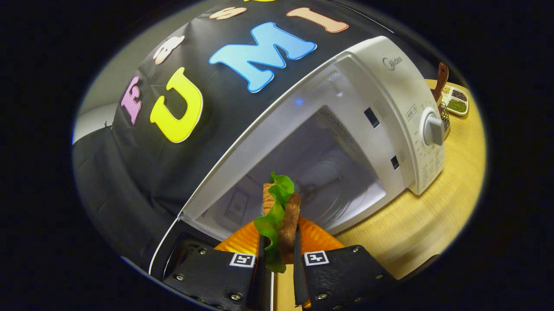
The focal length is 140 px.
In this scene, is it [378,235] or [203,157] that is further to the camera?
[203,157]

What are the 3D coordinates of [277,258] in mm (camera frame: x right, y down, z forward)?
(0, 95, 87)

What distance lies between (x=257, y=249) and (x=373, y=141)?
153 mm

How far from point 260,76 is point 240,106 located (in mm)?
140

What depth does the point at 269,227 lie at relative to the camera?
0.104m

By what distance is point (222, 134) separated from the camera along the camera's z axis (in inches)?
18.68

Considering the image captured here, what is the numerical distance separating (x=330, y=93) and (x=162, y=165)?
767 millimetres

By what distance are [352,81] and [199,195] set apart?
0.703 ft

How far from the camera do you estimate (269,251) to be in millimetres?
87

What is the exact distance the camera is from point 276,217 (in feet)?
0.368

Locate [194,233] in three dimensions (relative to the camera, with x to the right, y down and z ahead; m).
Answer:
(-0.138, 0.141, 0.166)

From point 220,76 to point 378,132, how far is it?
0.524 m

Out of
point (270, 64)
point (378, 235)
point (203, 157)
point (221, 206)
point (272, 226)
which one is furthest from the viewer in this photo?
point (203, 157)

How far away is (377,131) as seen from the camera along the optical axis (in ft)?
0.364

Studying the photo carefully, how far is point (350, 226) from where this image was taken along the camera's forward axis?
201 millimetres

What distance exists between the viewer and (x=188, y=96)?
414 millimetres

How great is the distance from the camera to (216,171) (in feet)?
0.430

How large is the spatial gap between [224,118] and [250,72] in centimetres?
20.9

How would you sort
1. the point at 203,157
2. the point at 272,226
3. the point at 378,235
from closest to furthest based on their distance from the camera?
1. the point at 272,226
2. the point at 378,235
3. the point at 203,157

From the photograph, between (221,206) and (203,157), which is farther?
(203,157)

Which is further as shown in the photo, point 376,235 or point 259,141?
point 376,235

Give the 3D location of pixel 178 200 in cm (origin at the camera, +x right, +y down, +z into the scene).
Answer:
(-55.3, 26.8, 59.8)

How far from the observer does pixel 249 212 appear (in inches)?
11.25
